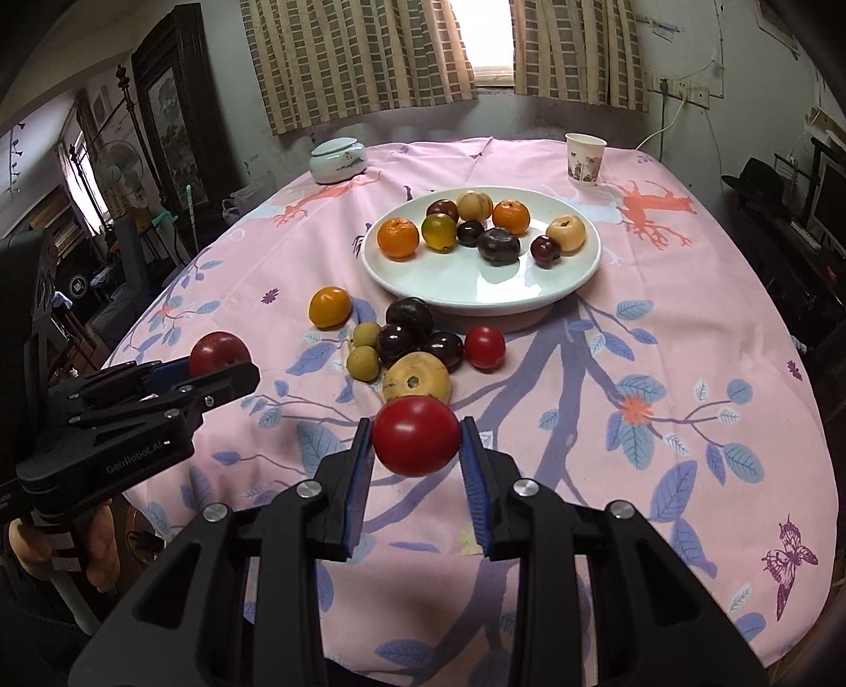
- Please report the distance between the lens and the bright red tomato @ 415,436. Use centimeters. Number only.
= 10.5
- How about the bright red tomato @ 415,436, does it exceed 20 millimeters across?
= yes
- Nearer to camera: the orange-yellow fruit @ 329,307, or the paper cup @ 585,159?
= orange-yellow fruit
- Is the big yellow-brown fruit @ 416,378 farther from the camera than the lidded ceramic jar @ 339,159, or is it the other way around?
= lidded ceramic jar
